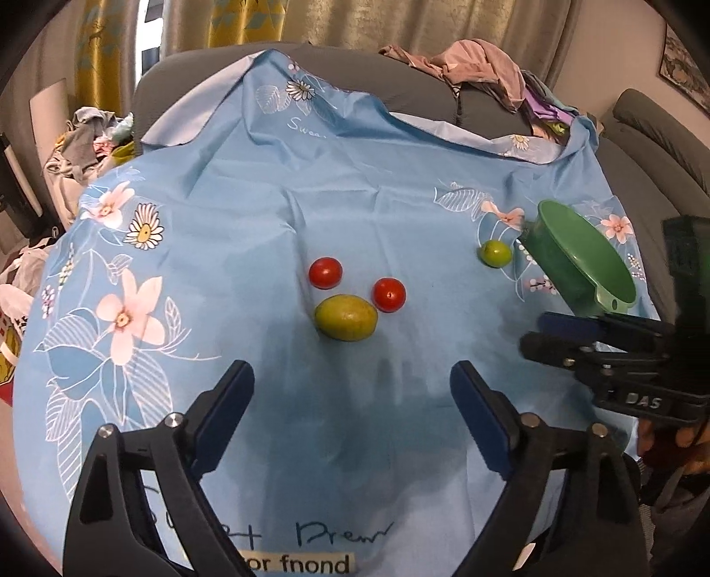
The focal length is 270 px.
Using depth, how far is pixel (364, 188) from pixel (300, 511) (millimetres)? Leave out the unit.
314
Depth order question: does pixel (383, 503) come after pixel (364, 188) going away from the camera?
no
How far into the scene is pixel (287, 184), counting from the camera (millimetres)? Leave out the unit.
296
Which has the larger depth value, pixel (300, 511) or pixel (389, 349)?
pixel (389, 349)
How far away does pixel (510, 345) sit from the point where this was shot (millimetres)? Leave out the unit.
231
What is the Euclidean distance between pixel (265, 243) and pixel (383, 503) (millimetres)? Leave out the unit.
218
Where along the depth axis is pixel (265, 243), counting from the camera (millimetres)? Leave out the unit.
226
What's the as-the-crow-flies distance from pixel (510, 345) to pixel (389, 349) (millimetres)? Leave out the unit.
126
